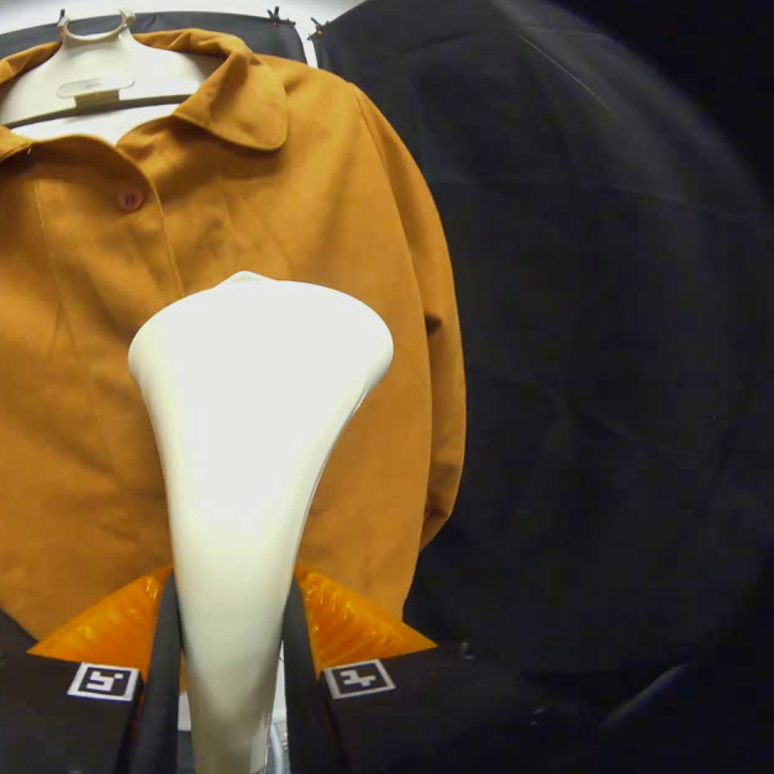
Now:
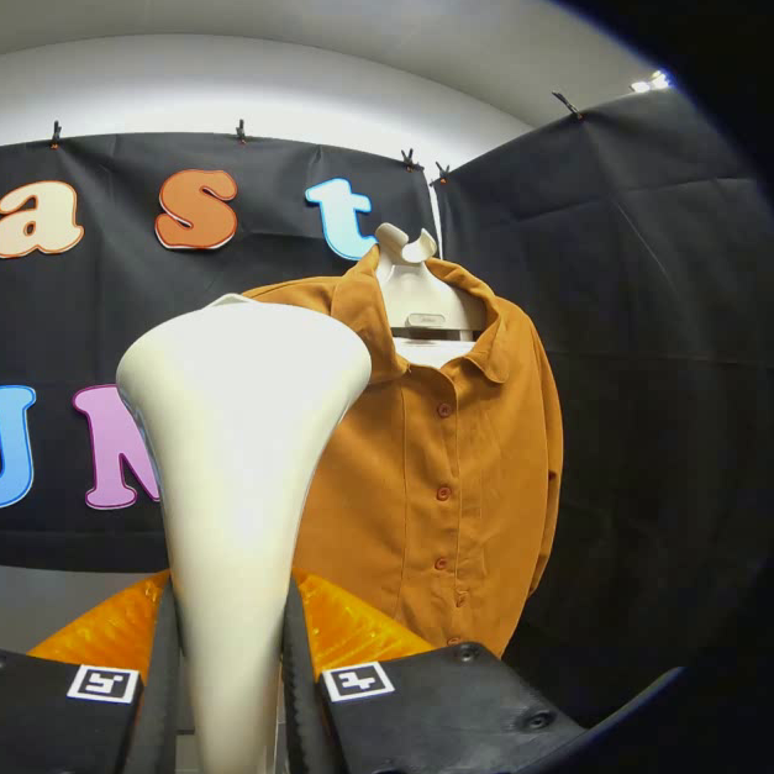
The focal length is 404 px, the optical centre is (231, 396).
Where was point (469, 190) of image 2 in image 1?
[347, 36]
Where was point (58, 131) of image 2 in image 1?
out of view
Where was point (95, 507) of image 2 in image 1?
out of view
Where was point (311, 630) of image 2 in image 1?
on the gripper
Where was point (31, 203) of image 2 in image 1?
out of view
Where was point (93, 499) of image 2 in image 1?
out of view
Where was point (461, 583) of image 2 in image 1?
hidden
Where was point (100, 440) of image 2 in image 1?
out of view
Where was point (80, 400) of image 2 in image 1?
out of view
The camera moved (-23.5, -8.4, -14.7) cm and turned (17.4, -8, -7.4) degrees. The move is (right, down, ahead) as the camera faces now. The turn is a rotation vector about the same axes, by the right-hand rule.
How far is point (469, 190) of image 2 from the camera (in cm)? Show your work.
Match in image 1: (347, 36)
Lens distortion: too large to triangulate
Depth: about 98.7 cm
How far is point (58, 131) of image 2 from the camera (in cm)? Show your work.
Match in image 1: out of view, so can't triangulate
Depth: about 78.1 cm
